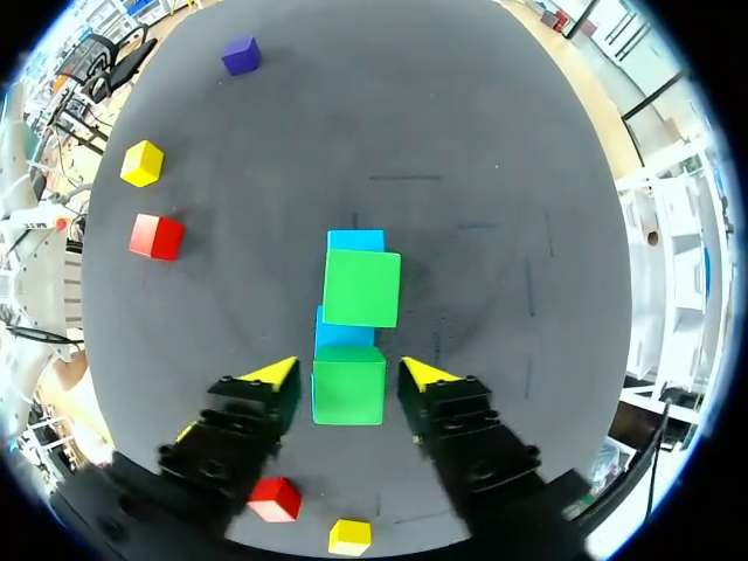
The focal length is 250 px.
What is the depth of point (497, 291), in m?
0.153
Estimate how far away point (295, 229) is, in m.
0.156
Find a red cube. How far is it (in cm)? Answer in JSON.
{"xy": [157, 234], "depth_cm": 12.7}
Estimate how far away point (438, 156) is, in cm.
16.1
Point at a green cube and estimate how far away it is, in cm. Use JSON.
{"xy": [362, 279], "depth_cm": 9.6}
